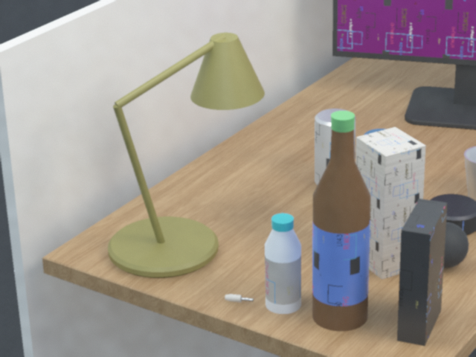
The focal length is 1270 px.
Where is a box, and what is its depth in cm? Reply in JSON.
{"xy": [390, 191], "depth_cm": 176.6}
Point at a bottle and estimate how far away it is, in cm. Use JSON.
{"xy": [341, 235], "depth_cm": 164.2}
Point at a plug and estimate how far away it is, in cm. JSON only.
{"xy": [236, 298], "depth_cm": 177.5}
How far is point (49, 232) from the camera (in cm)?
196.1
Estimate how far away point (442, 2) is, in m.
2.276
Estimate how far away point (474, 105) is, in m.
2.356
